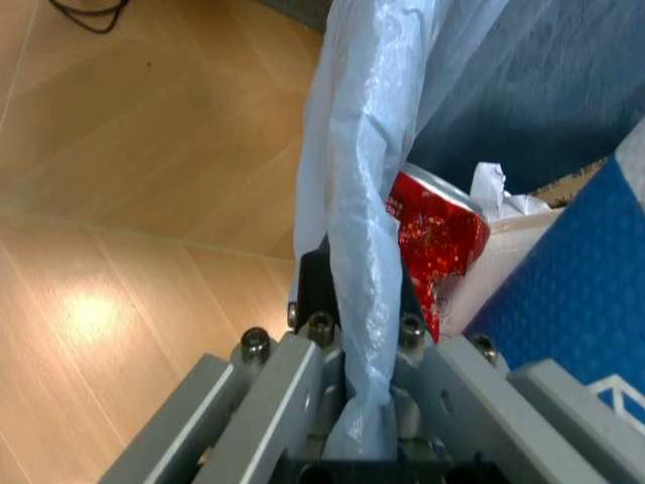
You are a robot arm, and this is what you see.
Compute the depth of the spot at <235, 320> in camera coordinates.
About 80.1 cm.
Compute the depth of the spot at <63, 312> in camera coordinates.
About 68.7 cm.
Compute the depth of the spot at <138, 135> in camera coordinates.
About 80.5 cm.
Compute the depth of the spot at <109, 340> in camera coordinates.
About 70.3 cm.
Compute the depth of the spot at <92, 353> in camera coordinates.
About 68.8 cm.
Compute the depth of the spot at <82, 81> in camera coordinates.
About 78.5 cm.
